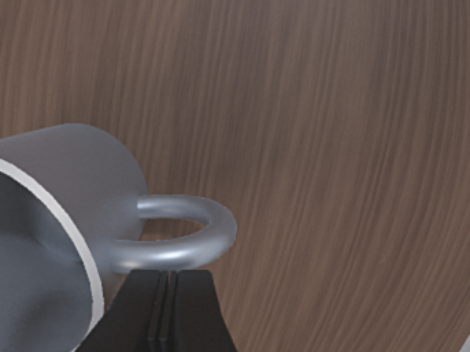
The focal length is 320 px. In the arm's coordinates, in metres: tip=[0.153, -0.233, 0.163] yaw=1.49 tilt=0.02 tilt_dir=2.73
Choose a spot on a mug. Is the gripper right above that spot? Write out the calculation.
Mug: at (25, 249)
Spot straight below the gripper: (184, 217)
Offset right in the picture ≈ -0.077 m
Offset up in the picture ≈ -0.010 m
Picture right, in the arm's axes = (cos(yaw), sin(yaw)) = (cos(1.49), sin(1.49)) = (0.081, 0.997)
Picture up, in the arm's axes = (-sin(yaw), cos(yaw)) = (-0.997, 0.081)
Move = offset right · picture right + offset up · picture up = -0.077 · (0.081, 0.997) + (-0.010) · (-0.997, 0.081) = (0.004, -0.078) m
New position = tip + move = (0.153, -0.233) + (0.004, -0.078) = (0.157, -0.311) m
Distance to move = √(0.004² + (-0.078)²) = 0.078 m
Lined up (within 0.02 m)? 0.078 ≥ 0.02, so no
